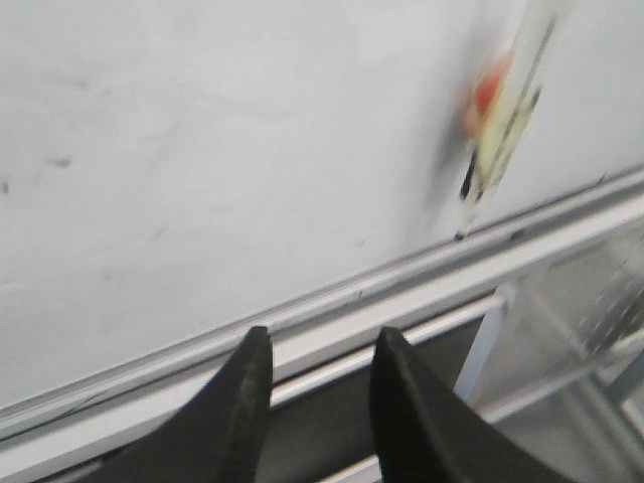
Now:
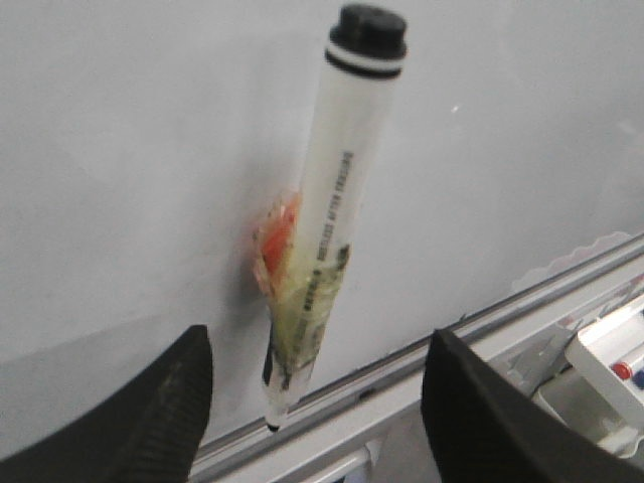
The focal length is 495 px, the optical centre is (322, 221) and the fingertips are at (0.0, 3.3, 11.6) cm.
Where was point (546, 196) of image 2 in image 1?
out of view
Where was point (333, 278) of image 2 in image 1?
[525, 117]
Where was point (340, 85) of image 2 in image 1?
out of view
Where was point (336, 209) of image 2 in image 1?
[539, 65]
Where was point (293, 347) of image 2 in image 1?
[490, 167]
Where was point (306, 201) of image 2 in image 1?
[518, 54]
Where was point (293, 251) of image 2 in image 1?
[503, 92]
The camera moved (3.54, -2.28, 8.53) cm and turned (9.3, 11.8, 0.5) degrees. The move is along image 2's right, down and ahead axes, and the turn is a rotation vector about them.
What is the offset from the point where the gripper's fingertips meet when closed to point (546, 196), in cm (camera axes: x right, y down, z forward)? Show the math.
Match in image 1: out of view, so can't triangulate
Depth by eye ≈ 23.5 cm
Right of the camera = (x - centre x) × depth / focal length = (546 - 322) × 23.5 / 495 = 10.6 cm
Down from the camera = (y - centre y) × depth / focal length = (196 - 221) × 23.5 / 495 = -1.2 cm
Offset = (right, down, depth) - fingertips = (10.6, -1.2, 23.5) - (0.0, 3.3, 11.6) = (10.6, -4.5, 11.9) cm
Would closing now pinch that exact spot? no
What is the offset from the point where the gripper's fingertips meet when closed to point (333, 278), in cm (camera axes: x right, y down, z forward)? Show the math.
Match in image 1: (525, 117)
Lens distortion: small
With the camera's turn undone = (525, 117) rotated by (-9.3, -11.8, -0.5) degrees = (410, 201)
Shift in x = 410 - 333 = 77 px
Pixels from centre = 410 - 322 = 88 px
Depth = (focal length × move right - pixels from centre × move ahead) / shift = (495 × 3.54 - 88 × 8.53) / 77 = (1752.3 - 750.64) / 77 = 1001.66 / 77 = 13.0 cm
Right of the camera = (x - centre x) × depth / focal length = (333 - 322) × 13.0 / 495 = 0.3 cm
Down from the camera = (y - centre y) × depth / focal length = (278 - 221) × 13.0 / 495 = 1.5 cm
Offset = (right, down, depth) - fingertips = (0.3, 1.5, 13.0) - (0.0, 3.3, 11.6) = (0.3, -1.8, 1.4) cm
Would closing now pinch that exact spot? no
